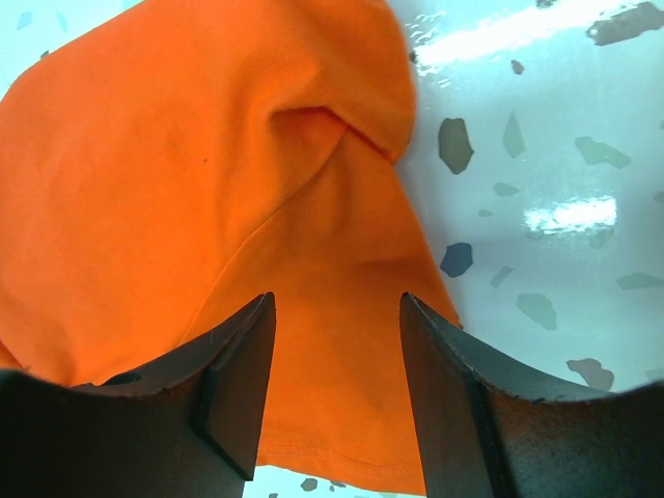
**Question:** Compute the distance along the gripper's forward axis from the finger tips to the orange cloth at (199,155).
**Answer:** about 0.059 meters

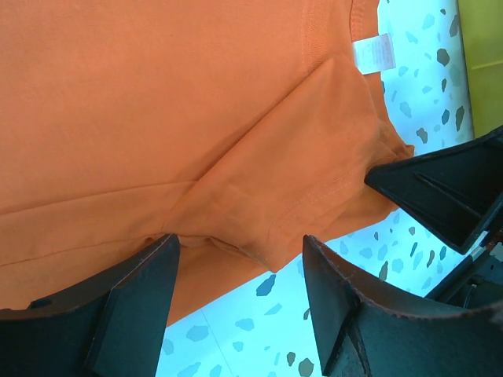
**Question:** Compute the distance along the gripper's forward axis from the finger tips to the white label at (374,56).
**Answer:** about 0.149 meters

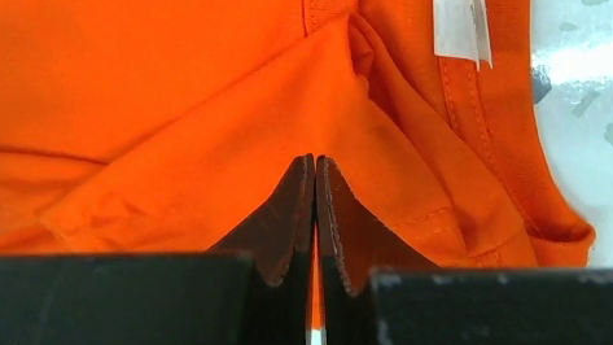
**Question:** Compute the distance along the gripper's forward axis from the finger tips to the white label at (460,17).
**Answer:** about 0.044 meters

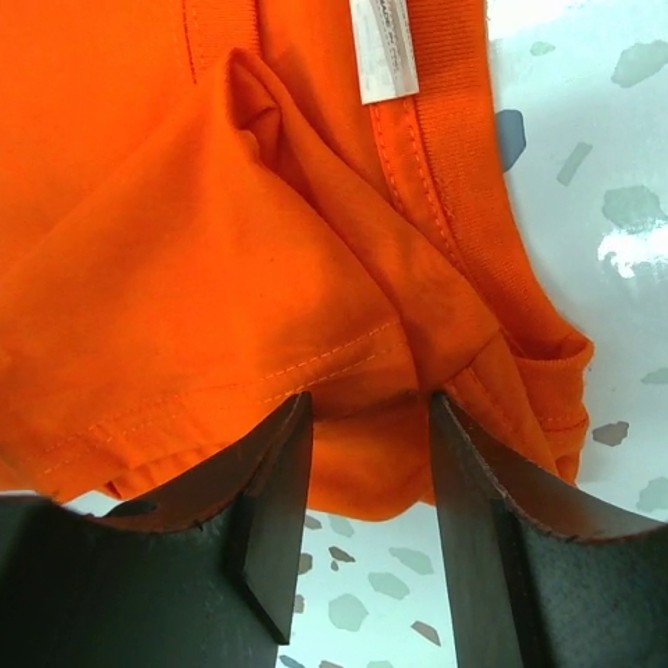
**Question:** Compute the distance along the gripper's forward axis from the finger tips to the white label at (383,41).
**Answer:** about 0.045 meters

